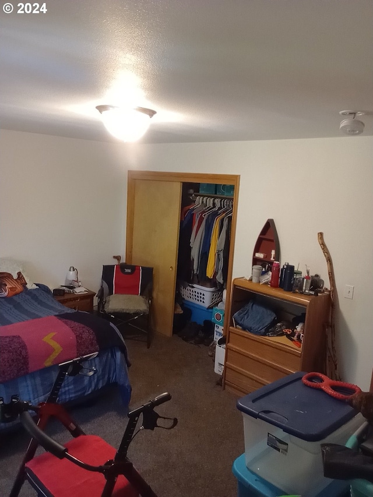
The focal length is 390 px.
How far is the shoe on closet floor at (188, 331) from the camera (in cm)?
460.5
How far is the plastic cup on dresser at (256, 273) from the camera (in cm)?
338.7
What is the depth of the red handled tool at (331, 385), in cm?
150.5
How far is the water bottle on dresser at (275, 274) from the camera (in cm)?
325.8
